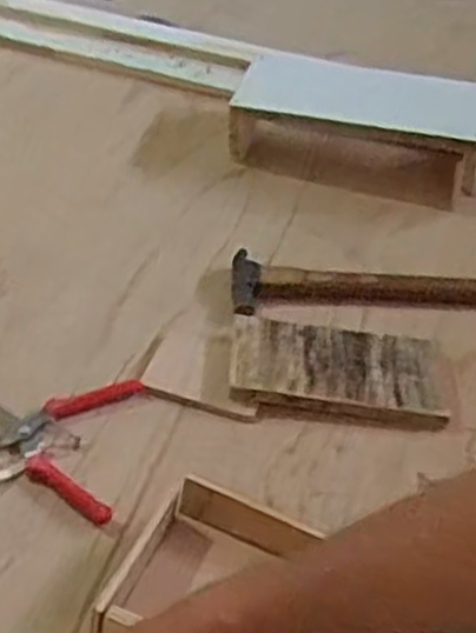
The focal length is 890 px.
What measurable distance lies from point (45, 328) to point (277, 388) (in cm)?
28.4

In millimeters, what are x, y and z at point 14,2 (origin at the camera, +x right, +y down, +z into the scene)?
(-381, -536, 1477)

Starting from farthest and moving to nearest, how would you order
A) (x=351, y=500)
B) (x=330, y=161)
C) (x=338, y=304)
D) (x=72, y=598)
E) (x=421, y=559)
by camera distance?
(x=330, y=161)
(x=338, y=304)
(x=351, y=500)
(x=72, y=598)
(x=421, y=559)

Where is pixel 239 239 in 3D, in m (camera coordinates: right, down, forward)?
(0.002, -0.102, 1.164)

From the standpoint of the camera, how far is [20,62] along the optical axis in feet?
4.615

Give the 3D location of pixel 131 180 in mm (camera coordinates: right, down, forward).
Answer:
(-144, -184, 1185)

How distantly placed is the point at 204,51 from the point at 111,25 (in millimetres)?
167

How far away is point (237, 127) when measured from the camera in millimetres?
1180

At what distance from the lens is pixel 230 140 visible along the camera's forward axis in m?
1.186

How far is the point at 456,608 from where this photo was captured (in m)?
0.461

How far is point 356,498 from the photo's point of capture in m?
0.840

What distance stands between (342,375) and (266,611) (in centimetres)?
45.8

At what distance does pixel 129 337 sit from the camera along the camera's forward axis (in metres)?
0.993

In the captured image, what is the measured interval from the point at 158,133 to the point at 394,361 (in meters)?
0.476

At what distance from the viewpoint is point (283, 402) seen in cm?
88.5

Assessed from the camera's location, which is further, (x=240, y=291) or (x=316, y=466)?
(x=240, y=291)

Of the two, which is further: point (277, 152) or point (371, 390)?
point (277, 152)

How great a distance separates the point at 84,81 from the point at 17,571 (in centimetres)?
86.8

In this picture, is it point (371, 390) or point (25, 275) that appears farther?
point (25, 275)

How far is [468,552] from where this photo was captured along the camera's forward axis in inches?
17.93

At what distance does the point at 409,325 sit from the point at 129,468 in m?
0.337

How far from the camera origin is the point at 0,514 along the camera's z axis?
2.646 feet

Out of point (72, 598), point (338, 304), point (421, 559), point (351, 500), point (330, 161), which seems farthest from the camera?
point (330, 161)
